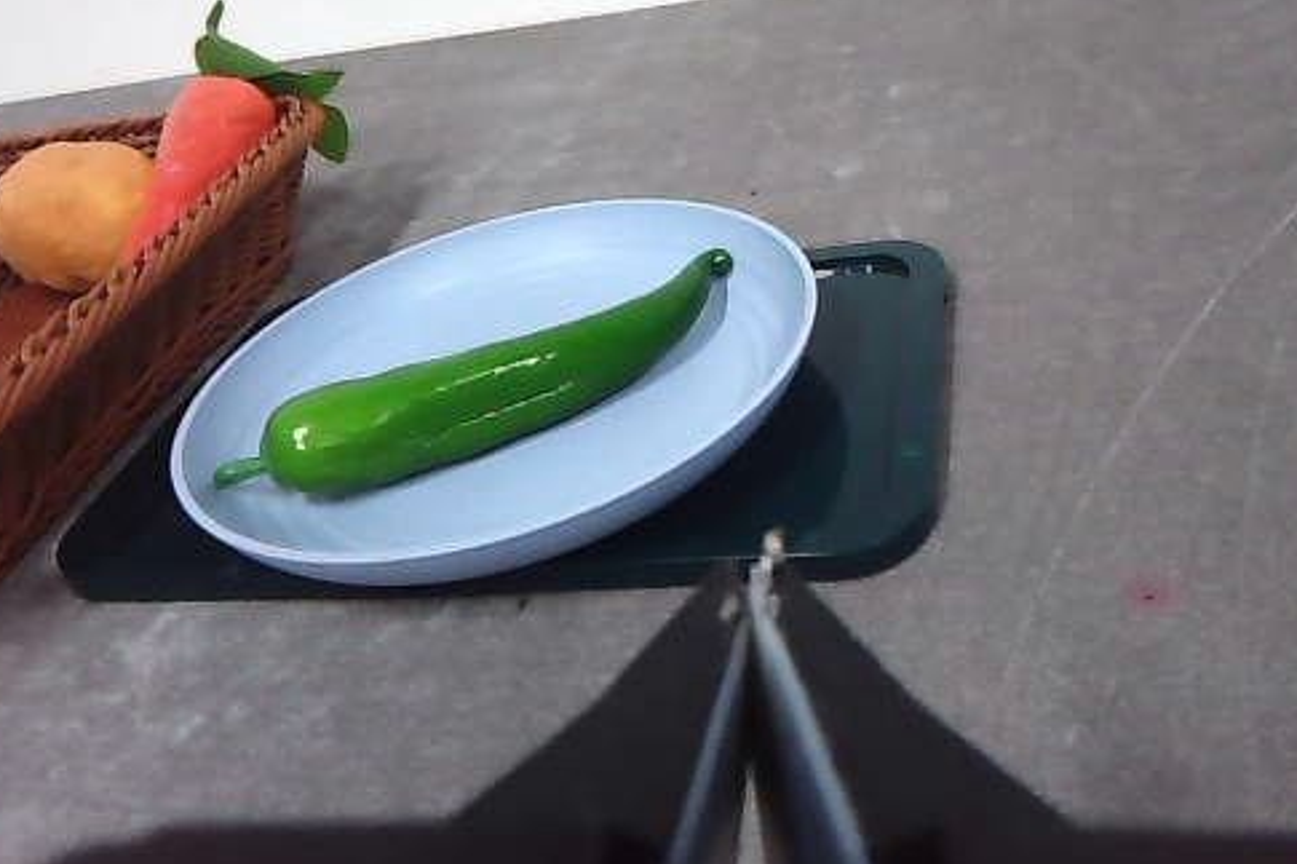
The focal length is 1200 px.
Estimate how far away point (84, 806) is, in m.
0.291
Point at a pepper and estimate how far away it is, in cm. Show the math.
Location: (477, 391)
Opposite edges: (218, 484), (695, 317)
Apparent size = √((695 - 218)² + (484 - 317)²) = 505 px
True size ≈ 15.0 cm
Depth = focal length × true size / apparent size = 1200 × 15.0 / 505 = 35.6 cm
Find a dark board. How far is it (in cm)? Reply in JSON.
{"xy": [878, 418], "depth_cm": 35.0}
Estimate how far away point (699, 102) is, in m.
0.596
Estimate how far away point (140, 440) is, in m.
0.427
